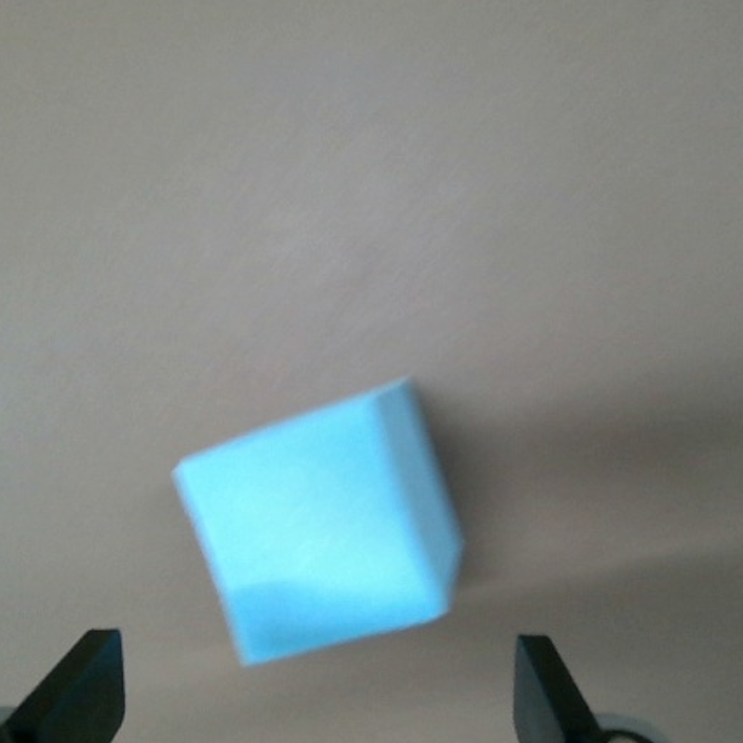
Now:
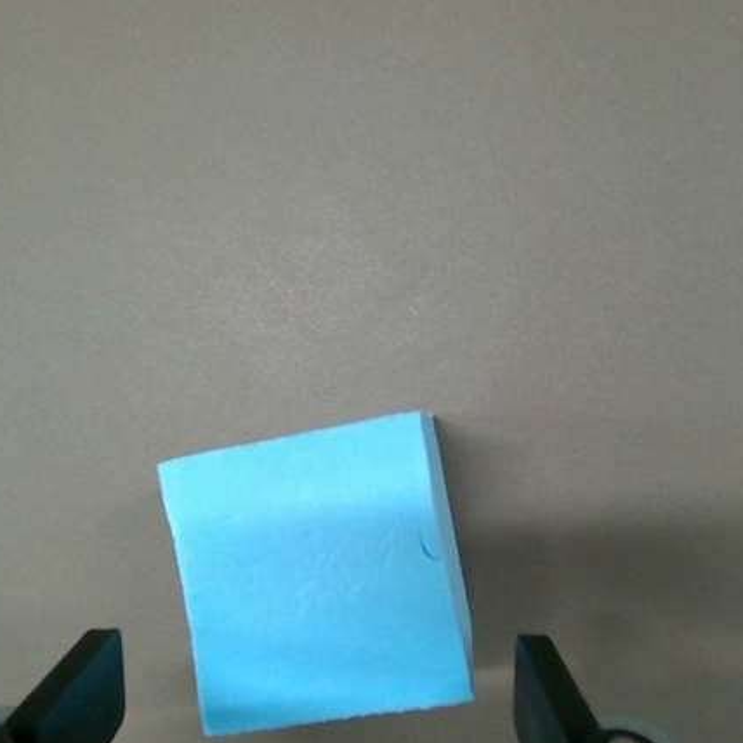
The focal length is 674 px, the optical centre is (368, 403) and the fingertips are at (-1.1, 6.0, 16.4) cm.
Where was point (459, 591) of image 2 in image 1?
[440, 526]
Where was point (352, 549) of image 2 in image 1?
[339, 510]
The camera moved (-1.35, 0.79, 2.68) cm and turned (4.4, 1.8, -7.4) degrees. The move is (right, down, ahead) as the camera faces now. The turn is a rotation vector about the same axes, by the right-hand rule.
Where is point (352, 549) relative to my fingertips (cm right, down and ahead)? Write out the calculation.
Match in image 1: (339, 510)
Lens distortion: small
With the camera's turn undone = (339, 510) rotated by (-4.4, -1.8, 7.4) degrees = (300, 558)
Disparity in x = 300 - 352 = -52 px
Pixels from centre = 300 - 368 = -68 px
Depth = (focal length * move right - pixels from centre * move ahead) / disparity = (674 * (-1.35) - (-68) * 2.68) / (-52) = (-909.9 - (-182.24)) / (-52) = -727.66 / (-52) = 14.0 cm
Right of the camera = (x - centre x) * depth / focal length = (352 - 368) * 14.0 / 674 = -0.3 cm
Down from the camera = (y - centre y) * depth / focal length = (549 - 403) * 14.0 / 674 = 3.0 cm
From the fingertips = (right, down, depth) - fingertips = (-0.3, 3.0, 14.0) - (-1.1, 6.0, 16.4) = (0.8, -3.0, -2.4) cm
Is that point where the fingertips would close? no
